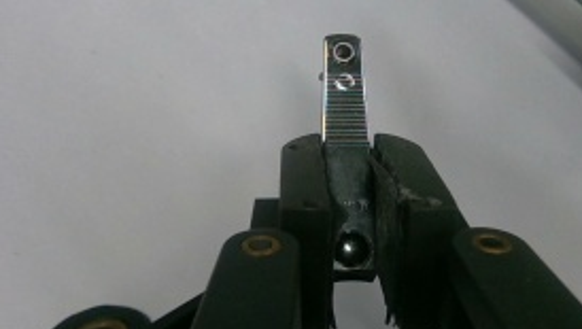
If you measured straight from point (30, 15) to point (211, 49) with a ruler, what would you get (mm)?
Somewhere around 67 millimetres.

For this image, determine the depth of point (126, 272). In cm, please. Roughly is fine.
Close to 14 centimetres.

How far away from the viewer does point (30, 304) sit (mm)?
That's 142 millimetres.

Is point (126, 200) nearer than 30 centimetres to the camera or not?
yes

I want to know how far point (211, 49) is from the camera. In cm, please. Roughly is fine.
15 centimetres from the camera.

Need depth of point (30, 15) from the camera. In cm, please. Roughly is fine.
About 16 centimetres.

